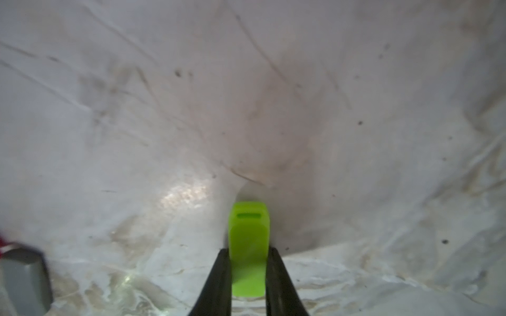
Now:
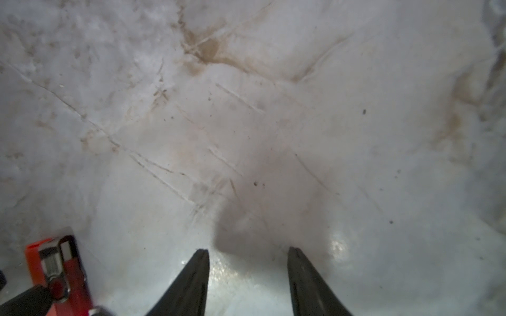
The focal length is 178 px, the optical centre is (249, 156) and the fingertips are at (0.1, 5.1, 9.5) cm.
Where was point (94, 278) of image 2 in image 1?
out of view
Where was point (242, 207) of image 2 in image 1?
[164, 112]
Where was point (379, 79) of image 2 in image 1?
out of view
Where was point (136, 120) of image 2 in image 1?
out of view
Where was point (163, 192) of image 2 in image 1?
[35, 93]
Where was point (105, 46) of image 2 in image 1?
out of view
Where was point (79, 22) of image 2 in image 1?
out of view
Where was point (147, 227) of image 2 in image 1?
[33, 148]
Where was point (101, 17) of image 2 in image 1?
out of view
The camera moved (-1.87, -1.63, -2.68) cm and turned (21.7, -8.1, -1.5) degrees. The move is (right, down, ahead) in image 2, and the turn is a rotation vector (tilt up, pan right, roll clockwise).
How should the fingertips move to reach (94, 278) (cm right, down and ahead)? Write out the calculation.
In image 1: out of view, so can't triangulate
Depth: about 12.1 cm
Right of the camera: about -10.6 cm
Down from the camera: about 7.8 cm
Offset = (right, down, depth) - fingertips = (-10.6, 7.8, 12.1) - (0.1, 5.1, 9.5) = (-10.7, 2.7, 2.6) cm
Would closing now pinch that exact spot? no
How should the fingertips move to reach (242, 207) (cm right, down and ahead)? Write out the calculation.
In image 1: (164, 112)
Lens distortion: small
Without the rotation = (164, 112) rotated by (-21.7, 8.1, 1.5) degrees = (195, 179)
Disparity in x = 195 - 242 = -47 px
Pixels from centre = 195 - 249 = -54 px
Depth = (focal length * move right - pixels from centre * move ahead) / disparity = (178 * (-1.87) - (-54) * (-2.68)) / (-47) = (-332.86 - 144.72) / (-47) = -477.58 / (-47) = 10.2 cm
Right of the camera: about -0.4 cm
Down from the camera: about 2.7 cm
Offset = (right, down, depth) - fingertips = (-0.4, 2.7, 10.2) - (0.1, 5.1, 9.5) = (-0.5, -2.4, 0.7) cm
Would closing now pinch that exact spot? no
